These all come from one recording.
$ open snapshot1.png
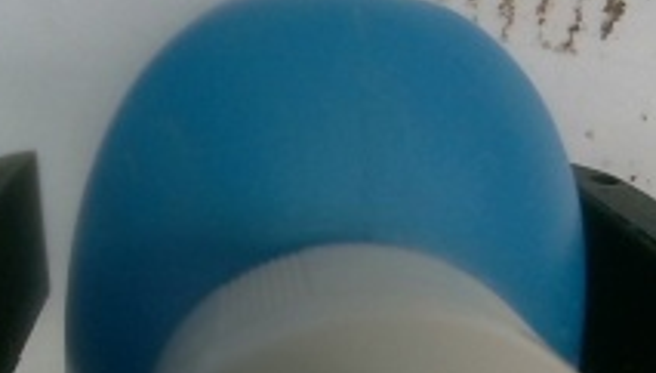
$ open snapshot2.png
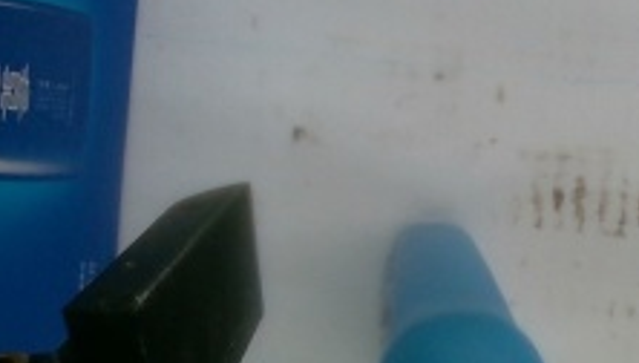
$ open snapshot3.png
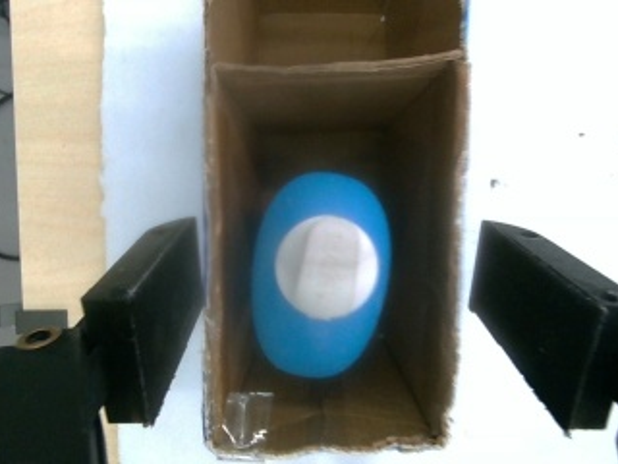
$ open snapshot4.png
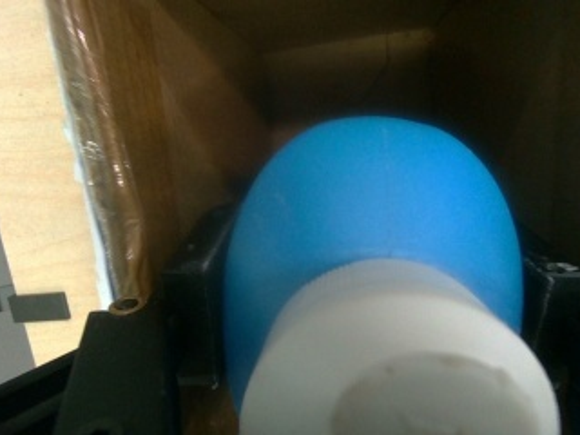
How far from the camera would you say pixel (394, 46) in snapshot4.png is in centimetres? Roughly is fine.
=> 20 cm
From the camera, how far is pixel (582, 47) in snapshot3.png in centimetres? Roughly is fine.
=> 32 cm
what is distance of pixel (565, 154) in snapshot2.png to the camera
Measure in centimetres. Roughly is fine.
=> 30 cm
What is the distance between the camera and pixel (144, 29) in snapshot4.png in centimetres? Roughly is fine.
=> 9 cm
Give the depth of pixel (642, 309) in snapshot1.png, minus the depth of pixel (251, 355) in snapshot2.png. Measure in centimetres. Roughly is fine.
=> -24 cm
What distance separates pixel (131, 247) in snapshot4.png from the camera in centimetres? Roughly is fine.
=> 8 cm
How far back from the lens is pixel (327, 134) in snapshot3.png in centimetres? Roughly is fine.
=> 31 cm
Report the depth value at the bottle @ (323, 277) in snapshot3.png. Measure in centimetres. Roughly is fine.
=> 13 cm
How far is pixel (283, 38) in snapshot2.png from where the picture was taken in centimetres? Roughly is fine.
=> 31 cm
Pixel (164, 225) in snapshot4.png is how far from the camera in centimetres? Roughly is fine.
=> 8 cm
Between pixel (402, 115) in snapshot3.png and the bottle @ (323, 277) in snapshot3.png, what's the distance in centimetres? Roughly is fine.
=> 15 cm
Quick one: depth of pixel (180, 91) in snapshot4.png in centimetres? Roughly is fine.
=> 10 cm
